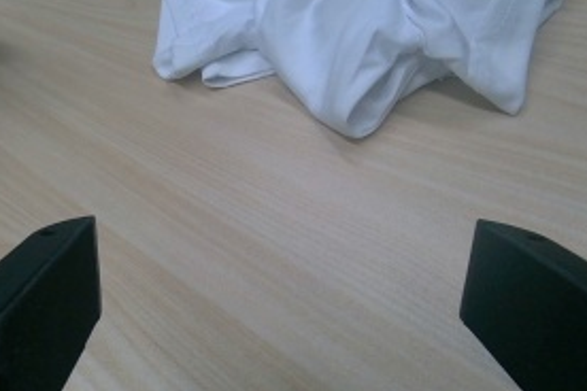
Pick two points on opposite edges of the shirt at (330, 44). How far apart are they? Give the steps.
Actual size ~ 19.0 cm
Edge pixels: (156, 44), (532, 44)
Apparent size = 532 - 156 = 376 px
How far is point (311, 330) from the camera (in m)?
0.148
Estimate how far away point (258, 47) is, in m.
0.236
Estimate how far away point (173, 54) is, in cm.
24.7
